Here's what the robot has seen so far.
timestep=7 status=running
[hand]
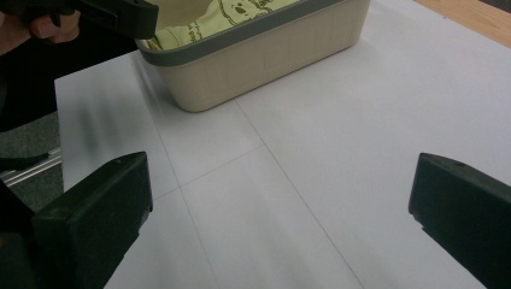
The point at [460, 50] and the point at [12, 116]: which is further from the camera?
point at [12, 116]
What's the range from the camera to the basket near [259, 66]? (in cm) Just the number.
27.4
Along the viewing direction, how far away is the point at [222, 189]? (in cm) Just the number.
23.9
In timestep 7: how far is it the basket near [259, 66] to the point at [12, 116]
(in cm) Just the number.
123.2
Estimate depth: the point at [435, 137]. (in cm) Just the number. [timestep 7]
24.3
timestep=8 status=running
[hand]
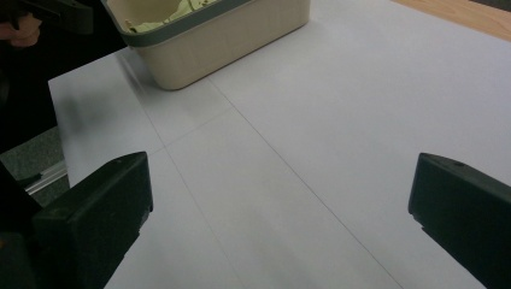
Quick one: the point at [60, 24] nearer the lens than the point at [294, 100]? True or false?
True
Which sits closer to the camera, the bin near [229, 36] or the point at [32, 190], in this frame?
bin near [229, 36]
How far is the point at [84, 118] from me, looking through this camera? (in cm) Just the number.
34.1
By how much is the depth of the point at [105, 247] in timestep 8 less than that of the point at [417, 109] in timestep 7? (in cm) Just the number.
19.8
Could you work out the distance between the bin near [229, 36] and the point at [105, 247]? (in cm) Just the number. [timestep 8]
30.5
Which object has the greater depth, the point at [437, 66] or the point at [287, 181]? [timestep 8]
point at [437, 66]
